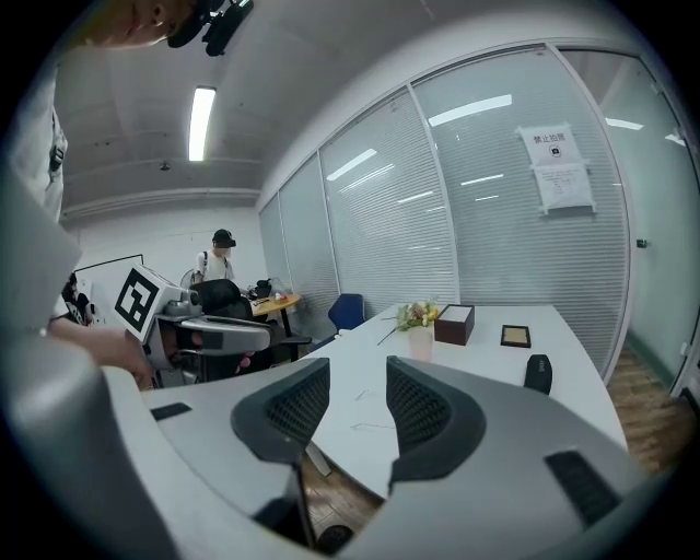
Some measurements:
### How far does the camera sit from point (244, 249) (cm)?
254.9

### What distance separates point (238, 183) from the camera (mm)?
2423

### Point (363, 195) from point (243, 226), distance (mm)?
2444

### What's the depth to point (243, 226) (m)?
2.550

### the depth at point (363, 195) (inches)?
48.5

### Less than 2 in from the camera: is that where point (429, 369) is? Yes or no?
no

